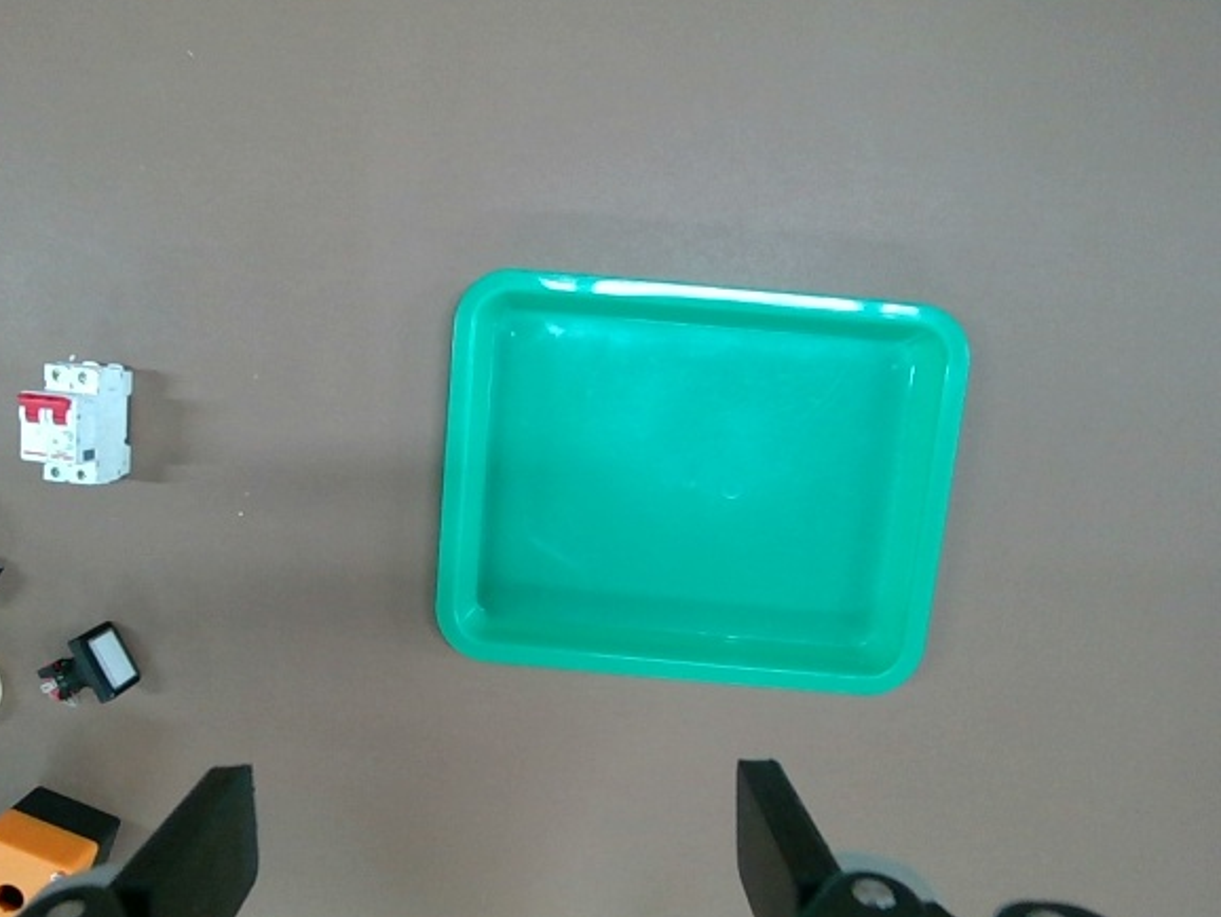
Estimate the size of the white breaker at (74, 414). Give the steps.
Physical size ≈ 7.7 cm
Edges: (73, 482), (76, 364)
Apparent size = sqrt((76 - 73)^2 + (482 - 364)^2) = 118 px
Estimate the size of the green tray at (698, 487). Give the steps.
Physical size ≈ 33.0 cm
Edges: (447, 461), (946, 504)
Apparent size = sqrt((946 - 447)^2 + (504 - 461)^2) = 501 px
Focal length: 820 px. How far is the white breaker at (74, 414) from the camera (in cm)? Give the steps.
Depth = focal length * physical size / apparent size = 820 * 7.7 / 118 = 53.5 cm
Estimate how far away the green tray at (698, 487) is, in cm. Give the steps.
Depth = focal length * physical size / apparent size = 820 * 33.0 / 501 = 54.0 cm
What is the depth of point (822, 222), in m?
0.535
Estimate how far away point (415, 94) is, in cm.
53.1
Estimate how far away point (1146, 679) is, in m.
0.573
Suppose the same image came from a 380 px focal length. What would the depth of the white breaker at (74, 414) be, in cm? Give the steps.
Depth = focal length * physical size / apparent size = 380 * 7.7 / 118 = 24.8 cm
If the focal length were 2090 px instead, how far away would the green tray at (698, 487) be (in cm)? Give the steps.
Depth = focal length * physical size / apparent size = 2090 * 33.0 / 501 = 137.7 cm
